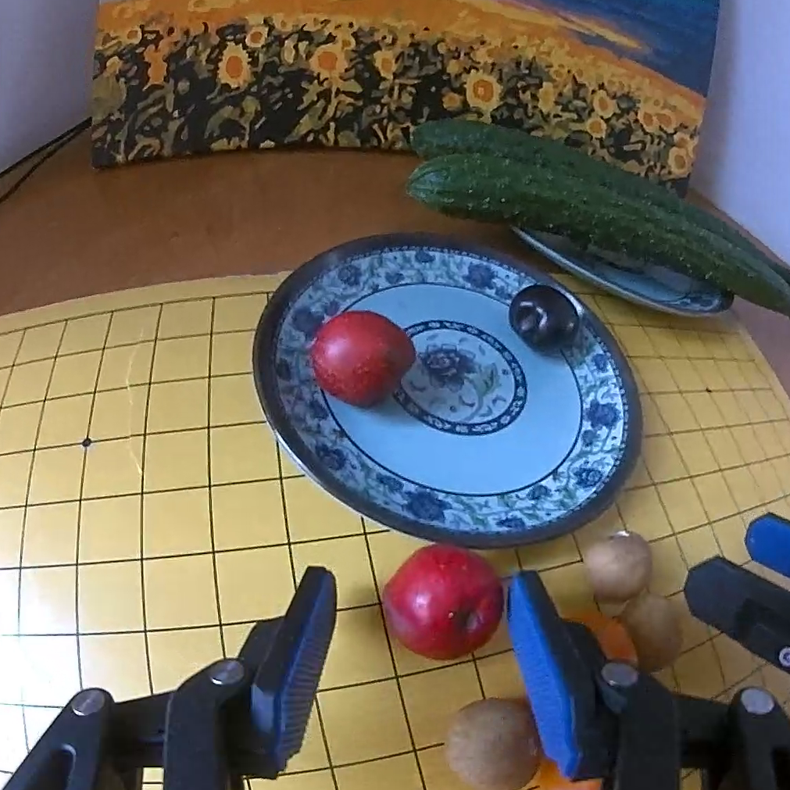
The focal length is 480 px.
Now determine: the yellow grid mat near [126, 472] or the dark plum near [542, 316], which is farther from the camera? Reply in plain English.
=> In terms of distance to the camera, between the yellow grid mat near [126, 472] and the dark plum near [542, 316] the larger belongs to the dark plum.
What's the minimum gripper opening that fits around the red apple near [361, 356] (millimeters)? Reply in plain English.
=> Side to side, the width of the red apple near [361, 356] is about 31 millimeters.
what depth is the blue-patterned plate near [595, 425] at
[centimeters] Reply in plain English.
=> The camera is separated from the blue-patterned plate near [595, 425] by 17.8 centimeters.
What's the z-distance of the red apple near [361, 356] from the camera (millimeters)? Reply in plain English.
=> Seen from the camera, the red apple near [361, 356] lies at a depth of 141 millimeters.
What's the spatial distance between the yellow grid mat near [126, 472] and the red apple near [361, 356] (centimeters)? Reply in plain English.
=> A string stretched from the yellow grid mat near [126, 472] to the red apple near [361, 356] would measure 8.7 centimeters.
